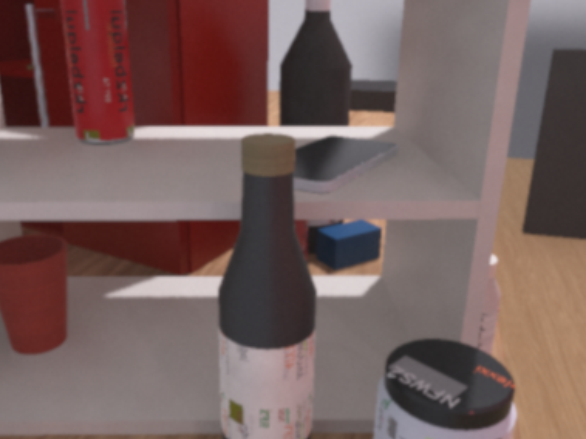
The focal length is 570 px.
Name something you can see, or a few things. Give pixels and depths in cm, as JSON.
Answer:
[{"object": "jar", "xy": [442, 438], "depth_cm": 32.1}, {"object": "block", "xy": [348, 245], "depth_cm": 69.8}, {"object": "phone", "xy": [337, 161], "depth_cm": 43.0}, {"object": "can", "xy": [98, 62], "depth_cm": 47.6}]

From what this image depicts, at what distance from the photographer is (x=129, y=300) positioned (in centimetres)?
58.8

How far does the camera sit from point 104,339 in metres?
0.52

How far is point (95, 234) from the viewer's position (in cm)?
71.7

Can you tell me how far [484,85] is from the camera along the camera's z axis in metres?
0.37

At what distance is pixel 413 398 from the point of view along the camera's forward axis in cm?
32.6

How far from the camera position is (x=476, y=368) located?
35.2 cm

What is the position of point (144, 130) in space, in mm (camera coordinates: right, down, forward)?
(-149, -89, 567)

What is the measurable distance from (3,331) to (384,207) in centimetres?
38.1

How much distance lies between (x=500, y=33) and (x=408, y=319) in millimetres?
285

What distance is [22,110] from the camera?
876mm

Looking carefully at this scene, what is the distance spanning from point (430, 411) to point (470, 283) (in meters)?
0.11

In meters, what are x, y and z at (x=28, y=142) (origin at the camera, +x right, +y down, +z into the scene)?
(-0.241, -0.070, 0.509)

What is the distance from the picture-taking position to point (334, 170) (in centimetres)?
40.6
